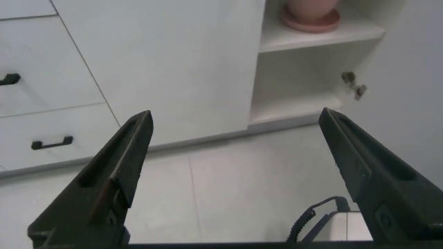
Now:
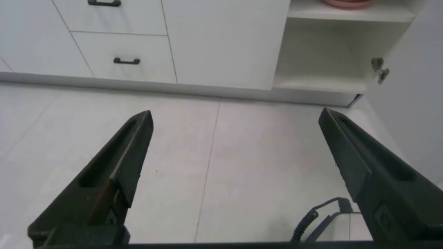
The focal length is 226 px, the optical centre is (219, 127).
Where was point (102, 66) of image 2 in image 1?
[16, 154]
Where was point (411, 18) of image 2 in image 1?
[382, 33]
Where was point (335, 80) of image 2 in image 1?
[308, 100]
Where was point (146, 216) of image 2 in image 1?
out of view
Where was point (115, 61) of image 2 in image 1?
[34, 147]
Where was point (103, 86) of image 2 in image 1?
[25, 171]
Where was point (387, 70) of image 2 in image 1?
[363, 86]
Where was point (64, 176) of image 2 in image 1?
out of view
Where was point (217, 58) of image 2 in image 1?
[177, 113]
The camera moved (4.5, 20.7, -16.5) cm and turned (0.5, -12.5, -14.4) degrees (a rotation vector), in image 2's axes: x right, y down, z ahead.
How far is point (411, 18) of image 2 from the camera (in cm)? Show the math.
Match in image 1: (382, 33)
Lens distortion: too large to triangulate
Depth ≈ 65.5 cm
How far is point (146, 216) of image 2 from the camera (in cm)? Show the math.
Match in image 1: out of view, so can't triangulate
Depth ≈ 69.3 cm
